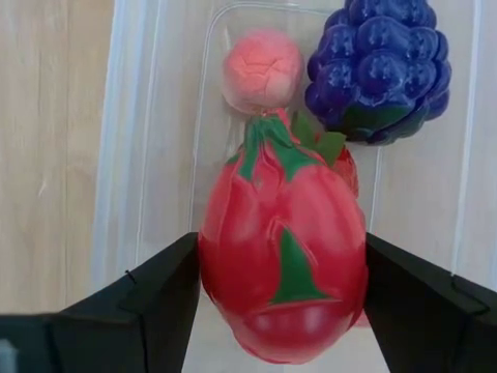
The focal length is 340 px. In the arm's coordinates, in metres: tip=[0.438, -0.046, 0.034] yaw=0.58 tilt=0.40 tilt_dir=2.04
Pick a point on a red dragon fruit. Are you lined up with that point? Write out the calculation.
Red dragon fruit: at (282, 264)
Going straight down, the gripper lands at: (276, 246)
Gap right in the picture: about -0.003 m
Gap up in the picture: about -0.001 m
Picture right, in the arm's axes = (cos(yaw), sin(yaw)) = (cos(0.58), sin(0.58)) = (0.836, 0.548)
Picture up, in the arm's axes = (-sin(yaw), cos(yaw)) = (-0.548, 0.836)
Move = gap right * picture right + gap up * picture up = -0.003 * (0.836, 0.548) + (-0.001) * (-0.548, 0.836) = (-0.002, -0.002) m
New position = tip + move = (0.438, -0.046) + (-0.002, -0.002) = (0.436, -0.048) m
Distance to move = sqrt((-0.002)^2 + (-0.002)^2) = 0.003 m
Lined up (within 0.02 m)? 0.003 < 0.02, so yes
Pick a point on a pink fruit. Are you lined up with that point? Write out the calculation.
Pink fruit: at (261, 70)
Going straight down, the gripper lands at: (276, 246)
Gap right in the picture: about -0.005 m
Gap up in the picture: about 0.060 m
Picture right, in the arm's axes = (cos(yaw), sin(yaw)) = (cos(0.58), sin(0.58)) = (0.836, 0.548)
Picture up, in the arm's axes = (-sin(yaw), cos(yaw)) = (-0.548, 0.836)
Move = gap right * picture right + gap up * picture up = -0.005 * (0.836, 0.548) + 0.060 * (-0.548, 0.836) = (-0.037, 0.047) m
New position = tip + move = (0.438, -0.046) + (-0.037, 0.047) = (0.401, 0.001) m
Distance to move = sqrt((-0.037)^2 + 0.047^2) = 0.060 m
Lined up (within 0.02 m)? 0.060 >= 0.02, so no
